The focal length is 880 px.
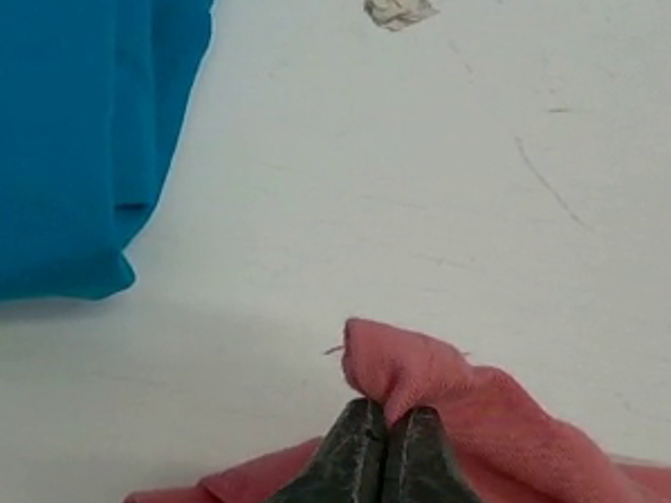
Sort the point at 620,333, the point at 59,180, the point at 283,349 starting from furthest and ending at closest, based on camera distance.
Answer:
the point at 620,333
the point at 283,349
the point at 59,180

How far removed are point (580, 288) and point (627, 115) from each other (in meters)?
0.079

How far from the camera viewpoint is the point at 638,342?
0.905 feet

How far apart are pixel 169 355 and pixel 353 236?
0.067m

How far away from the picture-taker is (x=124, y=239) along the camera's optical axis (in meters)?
0.243

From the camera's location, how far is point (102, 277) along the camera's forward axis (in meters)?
0.225

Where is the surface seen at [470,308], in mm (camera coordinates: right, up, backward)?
(42, -18, -270)

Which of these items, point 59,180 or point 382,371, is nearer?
point 382,371

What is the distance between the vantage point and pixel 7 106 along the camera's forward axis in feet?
0.749

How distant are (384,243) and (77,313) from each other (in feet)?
0.301

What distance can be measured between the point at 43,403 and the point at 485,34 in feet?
0.649

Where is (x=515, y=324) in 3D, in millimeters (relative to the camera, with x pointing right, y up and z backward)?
(56, -23, -270)

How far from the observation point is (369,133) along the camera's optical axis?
0.292m

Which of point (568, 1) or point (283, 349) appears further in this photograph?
point (568, 1)

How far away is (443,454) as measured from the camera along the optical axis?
115 mm

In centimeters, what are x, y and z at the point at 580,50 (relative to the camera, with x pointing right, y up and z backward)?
(9.2, 7.5, -33.1)

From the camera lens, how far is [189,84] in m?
0.280

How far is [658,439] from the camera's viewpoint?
0.856 ft

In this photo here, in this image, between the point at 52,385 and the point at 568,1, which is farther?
the point at 568,1

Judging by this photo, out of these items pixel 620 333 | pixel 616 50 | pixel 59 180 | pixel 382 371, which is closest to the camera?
pixel 382 371

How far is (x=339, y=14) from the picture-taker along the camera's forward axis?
314 mm

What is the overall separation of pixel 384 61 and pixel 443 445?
8.25 inches

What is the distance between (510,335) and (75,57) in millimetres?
145
